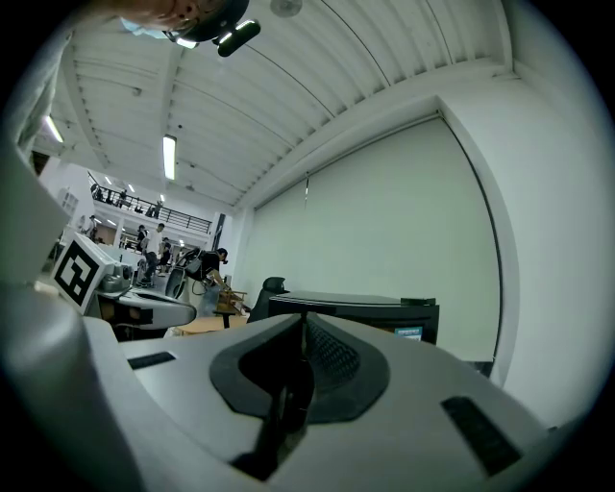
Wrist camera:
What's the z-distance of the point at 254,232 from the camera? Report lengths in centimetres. 292.6 centimetres
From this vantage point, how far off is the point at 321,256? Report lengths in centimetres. 147.4 centimetres
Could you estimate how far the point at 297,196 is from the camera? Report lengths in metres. 2.063 metres
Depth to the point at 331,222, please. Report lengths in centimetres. 149.3 centimetres
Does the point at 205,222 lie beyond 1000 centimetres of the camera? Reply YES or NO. NO
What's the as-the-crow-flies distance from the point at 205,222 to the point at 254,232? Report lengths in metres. 5.473 metres
